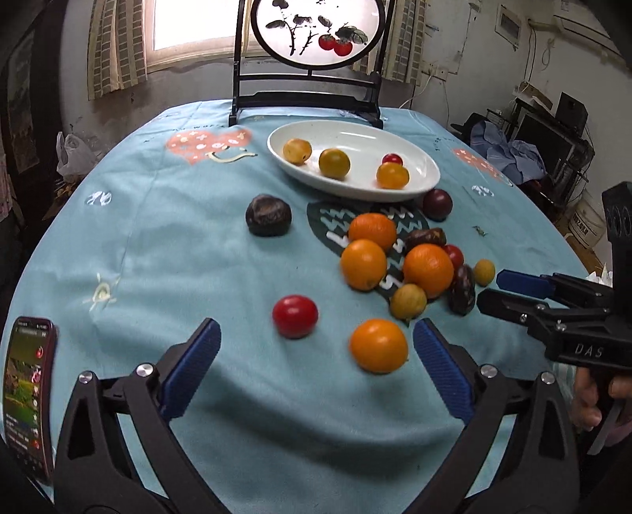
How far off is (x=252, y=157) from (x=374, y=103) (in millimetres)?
382

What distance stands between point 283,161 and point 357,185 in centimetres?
9.9

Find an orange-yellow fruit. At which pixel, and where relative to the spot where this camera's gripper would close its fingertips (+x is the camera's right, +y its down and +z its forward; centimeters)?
(296, 151), offset (-2.5, -16.4, 16.9)

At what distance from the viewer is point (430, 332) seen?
0.312 ft

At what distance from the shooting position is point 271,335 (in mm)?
160

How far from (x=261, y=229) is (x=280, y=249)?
2.6 centimetres

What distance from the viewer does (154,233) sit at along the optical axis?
0.687 feet

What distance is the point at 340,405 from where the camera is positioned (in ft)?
0.425

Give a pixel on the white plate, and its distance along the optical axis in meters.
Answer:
(428, 173), 0.327 meters

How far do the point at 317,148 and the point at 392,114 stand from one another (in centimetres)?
46.2

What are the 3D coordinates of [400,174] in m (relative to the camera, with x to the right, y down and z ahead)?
(0.103, -0.092, 0.274)

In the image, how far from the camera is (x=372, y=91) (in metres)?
0.516

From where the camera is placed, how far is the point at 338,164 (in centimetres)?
28.4

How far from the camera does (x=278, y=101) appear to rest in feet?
1.633

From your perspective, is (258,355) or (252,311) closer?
(258,355)

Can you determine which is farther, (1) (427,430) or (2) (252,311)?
(2) (252,311)

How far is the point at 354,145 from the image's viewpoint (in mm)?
402

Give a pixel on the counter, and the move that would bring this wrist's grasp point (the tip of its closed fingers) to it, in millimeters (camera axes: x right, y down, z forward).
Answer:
(177, 245), offset (-131, -39, 74)

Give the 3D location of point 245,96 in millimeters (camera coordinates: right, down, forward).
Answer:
(-165, -363, 473)
